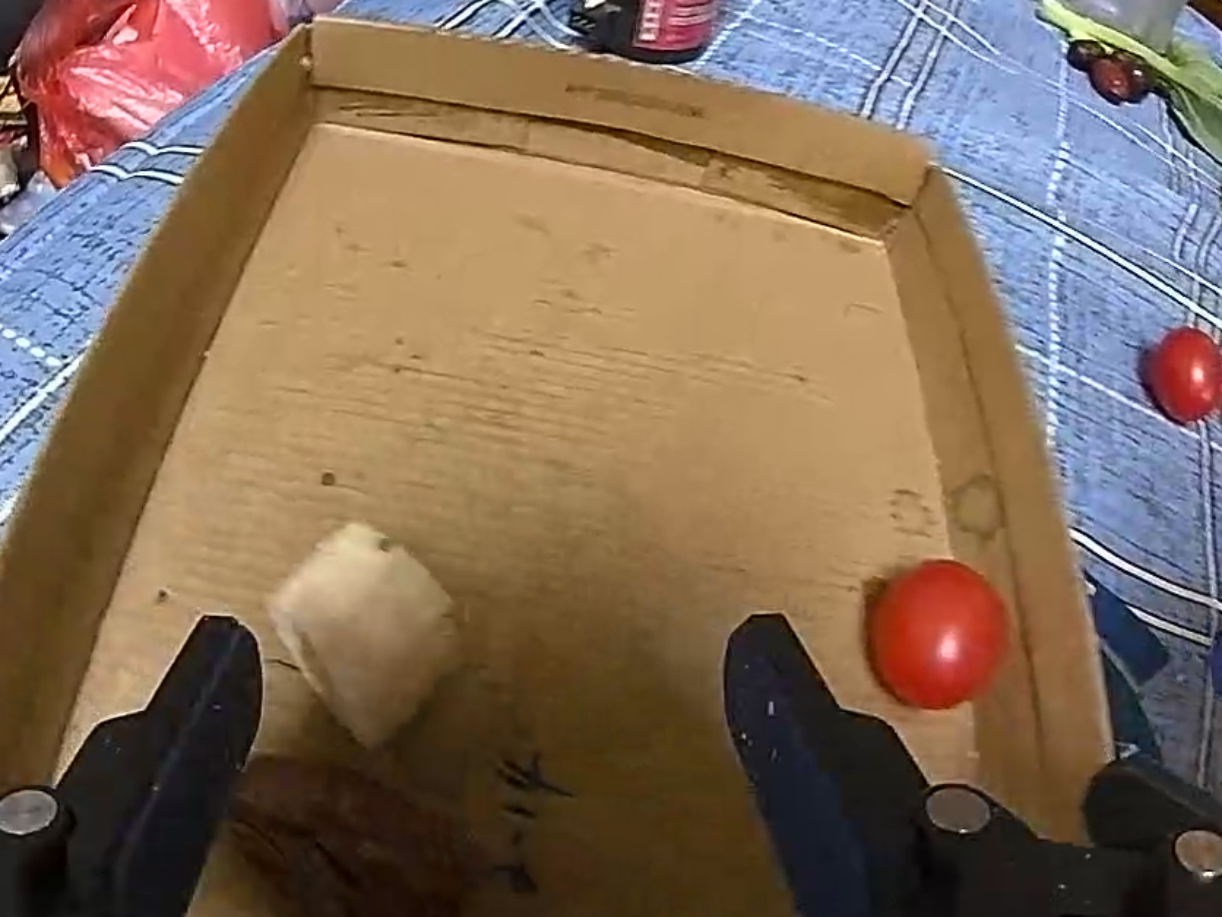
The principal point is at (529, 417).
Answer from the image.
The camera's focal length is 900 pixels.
Prompt: where is the dark wrinkled date relative to the camera? answer as x, y, z in inches, using x right, y down, z forward.
Response: (-0.8, 2.7, 4.9)

Prompt: What is the position of the pale cut fruit chunk in inches, measured from the camera along the axes x right, y down, z forward?
Response: (-0.8, 1.6, 5.6)

